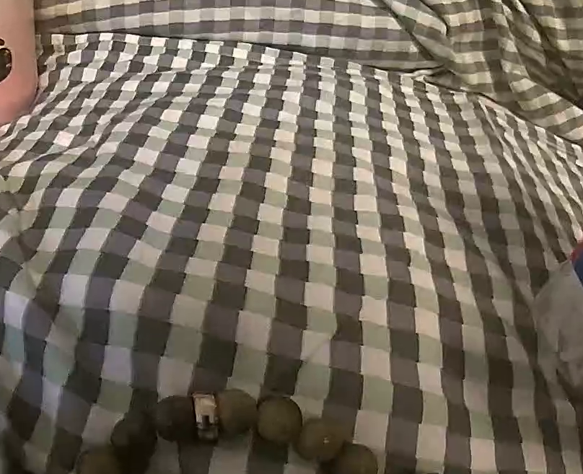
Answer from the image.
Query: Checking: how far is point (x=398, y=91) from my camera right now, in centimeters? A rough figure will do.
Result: 28
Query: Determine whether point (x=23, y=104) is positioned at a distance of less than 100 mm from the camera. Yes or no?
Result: no
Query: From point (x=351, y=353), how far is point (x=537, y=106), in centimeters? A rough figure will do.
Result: 31
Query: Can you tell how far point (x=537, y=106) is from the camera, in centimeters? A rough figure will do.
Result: 32
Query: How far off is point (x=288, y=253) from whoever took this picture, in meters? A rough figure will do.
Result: 0.15
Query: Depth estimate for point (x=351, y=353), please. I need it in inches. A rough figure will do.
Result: 5
